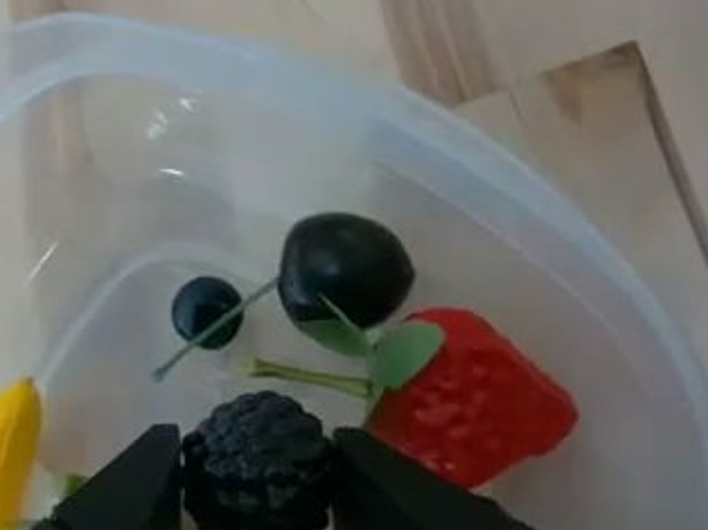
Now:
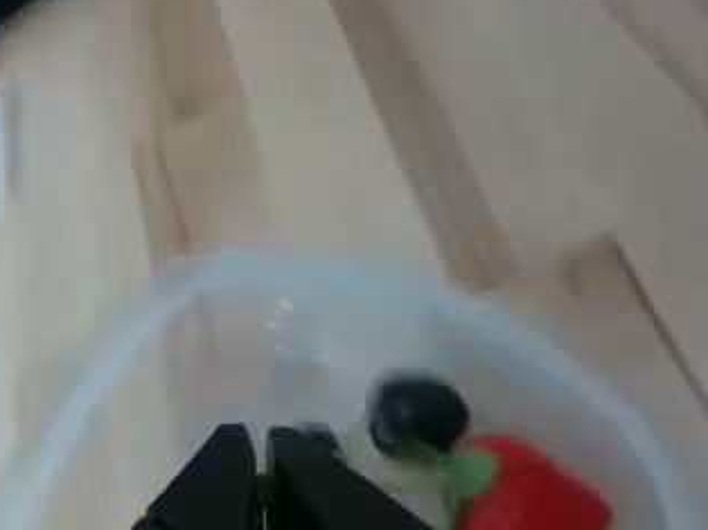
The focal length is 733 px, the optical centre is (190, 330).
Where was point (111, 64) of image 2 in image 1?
out of view
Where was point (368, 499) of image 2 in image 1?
on the gripper
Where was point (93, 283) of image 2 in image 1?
out of view
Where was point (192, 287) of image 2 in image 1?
[65, 74]
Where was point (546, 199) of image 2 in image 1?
out of view
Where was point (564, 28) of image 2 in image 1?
out of view
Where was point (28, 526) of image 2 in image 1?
out of view
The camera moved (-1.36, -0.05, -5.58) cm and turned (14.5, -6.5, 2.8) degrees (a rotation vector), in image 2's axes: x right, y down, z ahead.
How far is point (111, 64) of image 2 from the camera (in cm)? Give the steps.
In image 1: out of view, so can't triangulate
Depth ≈ 35.3 cm
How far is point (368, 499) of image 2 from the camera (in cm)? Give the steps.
In image 1: it moves with the camera, so can't triangulate
Depth ≈ 7.9 cm
